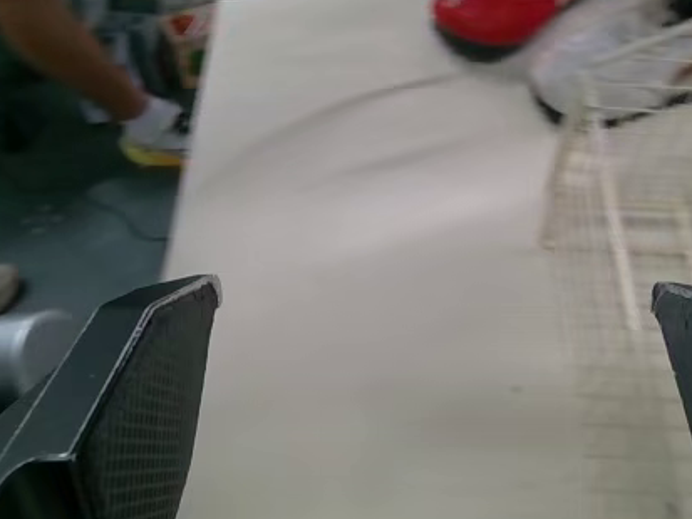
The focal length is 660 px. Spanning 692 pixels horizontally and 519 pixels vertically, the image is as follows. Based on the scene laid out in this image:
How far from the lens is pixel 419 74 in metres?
0.410

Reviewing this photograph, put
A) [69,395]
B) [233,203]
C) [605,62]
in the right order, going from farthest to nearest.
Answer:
1. [233,203]
2. [605,62]
3. [69,395]

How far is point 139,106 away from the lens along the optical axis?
122.5 cm

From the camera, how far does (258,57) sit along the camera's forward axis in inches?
16.88

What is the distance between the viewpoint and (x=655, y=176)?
340 mm

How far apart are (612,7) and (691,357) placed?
1.394 ft

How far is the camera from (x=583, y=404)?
26.7 cm

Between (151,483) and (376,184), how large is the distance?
0.289 m

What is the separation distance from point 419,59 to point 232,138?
13.1 cm

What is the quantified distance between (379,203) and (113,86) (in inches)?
37.87

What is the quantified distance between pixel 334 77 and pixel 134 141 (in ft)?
3.007

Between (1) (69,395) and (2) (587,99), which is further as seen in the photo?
(2) (587,99)

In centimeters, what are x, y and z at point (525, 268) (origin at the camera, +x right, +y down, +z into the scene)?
(8.6, 0.4, 31.1)

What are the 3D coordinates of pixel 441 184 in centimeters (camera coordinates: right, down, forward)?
(5.1, -4.0, 35.0)

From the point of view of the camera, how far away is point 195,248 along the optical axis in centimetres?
33.5

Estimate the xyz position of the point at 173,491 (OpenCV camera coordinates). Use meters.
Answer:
(-0.021, 0.028, 0.081)

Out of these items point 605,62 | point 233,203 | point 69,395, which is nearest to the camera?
point 69,395

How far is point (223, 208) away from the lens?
0.351 m

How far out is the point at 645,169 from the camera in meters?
0.344

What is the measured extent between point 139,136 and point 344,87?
0.919 meters

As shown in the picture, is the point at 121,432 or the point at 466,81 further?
the point at 466,81

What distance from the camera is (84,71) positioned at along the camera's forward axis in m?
1.123
